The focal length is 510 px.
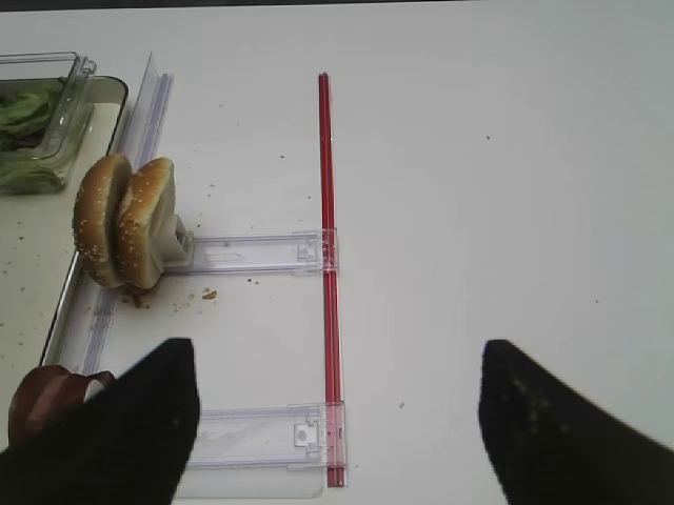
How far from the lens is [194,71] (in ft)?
1.59

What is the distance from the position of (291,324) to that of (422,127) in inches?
8.31

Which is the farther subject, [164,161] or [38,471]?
[164,161]

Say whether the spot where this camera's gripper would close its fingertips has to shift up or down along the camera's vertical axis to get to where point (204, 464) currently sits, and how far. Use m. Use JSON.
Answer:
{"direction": "down", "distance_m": 0.091}

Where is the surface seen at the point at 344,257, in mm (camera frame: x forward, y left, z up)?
(360, -3, -14)

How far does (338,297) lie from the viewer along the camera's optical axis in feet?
1.12

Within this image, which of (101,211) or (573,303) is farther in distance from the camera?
(573,303)

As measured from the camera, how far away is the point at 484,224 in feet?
1.24

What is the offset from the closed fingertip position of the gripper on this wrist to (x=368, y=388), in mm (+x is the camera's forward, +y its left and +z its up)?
(186, -17, -57)

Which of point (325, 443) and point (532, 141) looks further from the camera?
point (532, 141)

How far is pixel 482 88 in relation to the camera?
0.47 metres

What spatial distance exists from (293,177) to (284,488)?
22.3 cm

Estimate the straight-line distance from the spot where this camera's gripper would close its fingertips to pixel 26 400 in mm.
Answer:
200

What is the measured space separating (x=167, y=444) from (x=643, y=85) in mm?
515

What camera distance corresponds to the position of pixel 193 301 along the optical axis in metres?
0.34

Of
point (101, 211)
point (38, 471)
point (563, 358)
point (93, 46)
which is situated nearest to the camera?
point (38, 471)

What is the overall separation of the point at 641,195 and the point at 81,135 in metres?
0.44

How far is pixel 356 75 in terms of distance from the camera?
48.2 cm

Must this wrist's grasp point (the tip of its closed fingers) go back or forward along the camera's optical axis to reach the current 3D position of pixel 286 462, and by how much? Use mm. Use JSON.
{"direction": "forward", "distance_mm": 163}

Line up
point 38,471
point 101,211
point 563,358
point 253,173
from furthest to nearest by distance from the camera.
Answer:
point 253,173 > point 563,358 > point 101,211 > point 38,471

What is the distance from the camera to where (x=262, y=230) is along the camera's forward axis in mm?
372

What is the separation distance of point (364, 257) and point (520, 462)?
266 mm

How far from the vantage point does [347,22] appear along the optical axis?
1.742 ft

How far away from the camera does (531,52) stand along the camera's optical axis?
1.638ft

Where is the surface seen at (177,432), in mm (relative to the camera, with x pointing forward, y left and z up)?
(105, 33, -40)

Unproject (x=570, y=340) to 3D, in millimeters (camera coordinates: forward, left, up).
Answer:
(325, -145, -65)

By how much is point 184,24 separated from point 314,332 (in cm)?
37.0
